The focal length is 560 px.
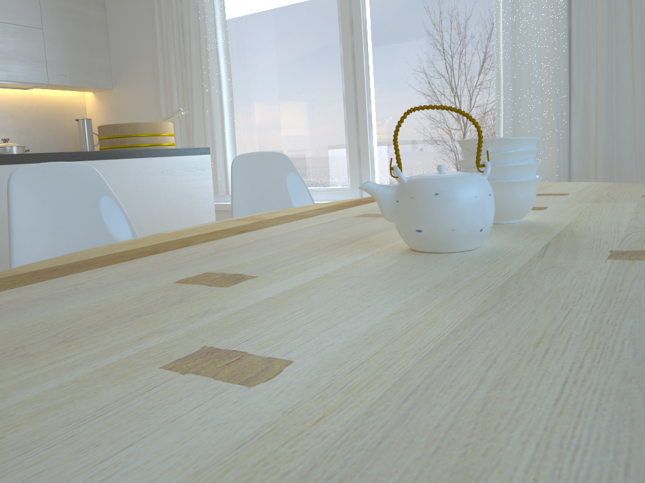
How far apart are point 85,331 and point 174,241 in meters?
0.57

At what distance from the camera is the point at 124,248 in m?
1.05

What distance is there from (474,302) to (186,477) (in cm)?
34

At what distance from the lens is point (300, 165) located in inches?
159

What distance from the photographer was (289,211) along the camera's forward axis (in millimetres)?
1520

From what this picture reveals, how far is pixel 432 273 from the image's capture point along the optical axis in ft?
2.23

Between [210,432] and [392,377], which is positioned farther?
[392,377]

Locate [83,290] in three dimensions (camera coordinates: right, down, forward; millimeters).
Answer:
(-297, 61, 706)

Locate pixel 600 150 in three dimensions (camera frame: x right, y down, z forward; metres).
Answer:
(1.40, -0.46, 2.83)

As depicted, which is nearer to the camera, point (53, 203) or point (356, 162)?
point (53, 203)

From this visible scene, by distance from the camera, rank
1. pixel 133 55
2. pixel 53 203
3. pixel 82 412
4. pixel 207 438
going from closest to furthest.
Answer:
pixel 207 438 < pixel 82 412 < pixel 53 203 < pixel 133 55

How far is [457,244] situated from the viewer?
0.78 m

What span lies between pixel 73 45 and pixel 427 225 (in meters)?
4.55

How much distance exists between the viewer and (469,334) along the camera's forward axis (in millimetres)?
455

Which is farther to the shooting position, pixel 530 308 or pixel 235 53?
pixel 235 53

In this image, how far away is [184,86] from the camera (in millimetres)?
4258

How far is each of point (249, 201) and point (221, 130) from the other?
7.48ft

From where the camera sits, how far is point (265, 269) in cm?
77

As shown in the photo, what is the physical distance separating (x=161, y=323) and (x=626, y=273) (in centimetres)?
49

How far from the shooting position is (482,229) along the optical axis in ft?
2.57

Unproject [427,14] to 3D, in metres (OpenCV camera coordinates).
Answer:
(0.65, -1.39, 3.38)

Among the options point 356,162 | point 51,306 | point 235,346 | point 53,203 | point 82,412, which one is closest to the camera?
point 82,412

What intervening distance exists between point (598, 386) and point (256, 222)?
3.38ft
